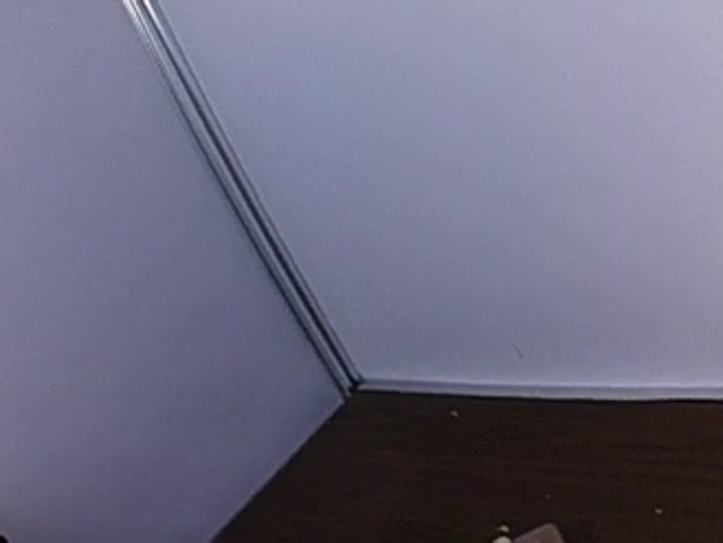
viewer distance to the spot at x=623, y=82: 55.1 cm.
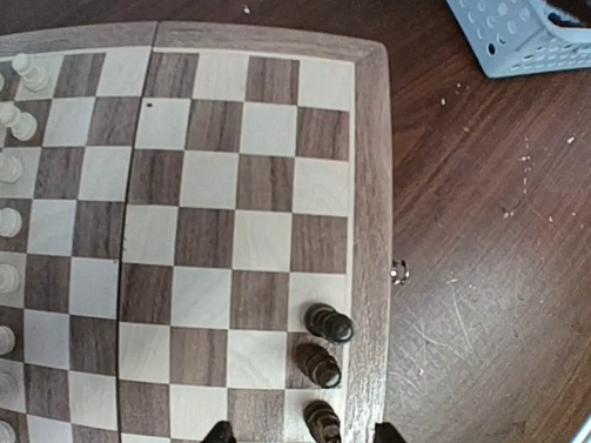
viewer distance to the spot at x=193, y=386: 18.5 cm.
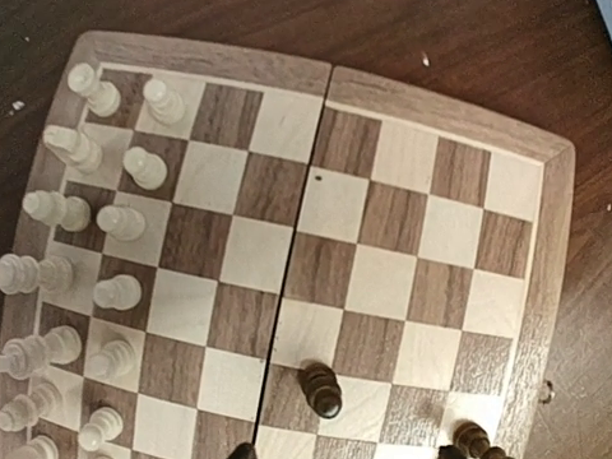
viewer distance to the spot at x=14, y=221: 21.5 cm.
